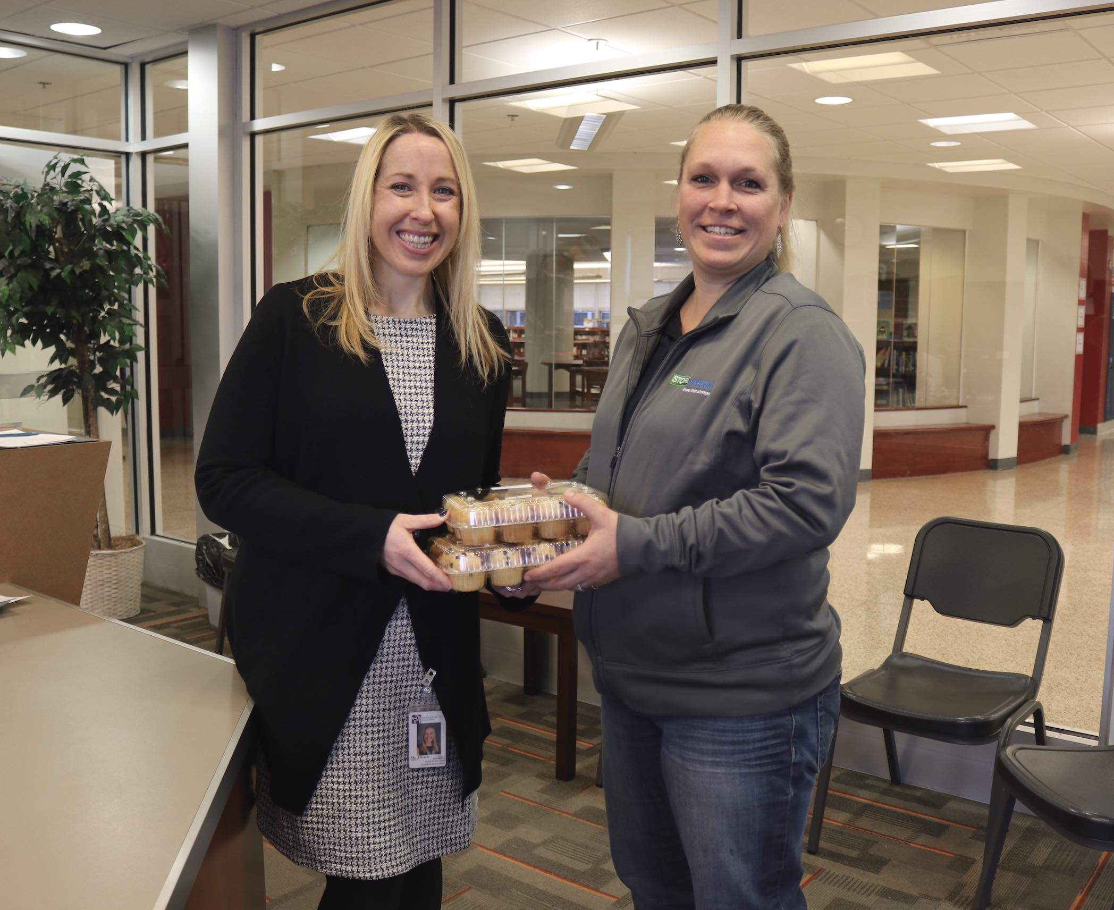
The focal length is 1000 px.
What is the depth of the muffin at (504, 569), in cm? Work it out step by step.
Endpoints: (505, 546), (505, 587)
Actual size: about 6.3 cm
Size in pixels = 587 - 546 = 41 px
Distance = focal length * actual size / size in pixels = 1000 * 6.3 / 41 = 153.7 cm
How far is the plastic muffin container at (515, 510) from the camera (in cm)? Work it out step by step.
Endpoints: (447, 516), (606, 503)
Actual size: about 25.5 cm
Size in pixels = sqrt((606 - 447)^2 + (516 - 503)^2) = 160 px
Distance = focal length * actual size / size in pixels = 1000 * 25.5 / 160 = 159.4 cm
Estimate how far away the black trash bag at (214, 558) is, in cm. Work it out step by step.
Endpoints: (219, 532), (219, 590)
Actual size: about 26.5 cm
Size in pixels = 590 - 532 = 58 px
Distance = focal length * actual size / size in pixels = 1000 * 26.5 / 58 = 456.9 cm
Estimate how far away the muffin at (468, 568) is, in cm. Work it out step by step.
Endpoints: (471, 550), (471, 592)
Actual size: about 6.3 cm
Size in pixels = 592 - 550 = 42 px
Distance = focal length * actual size / size in pixels = 1000 * 6.3 / 42 = 150.0 cm
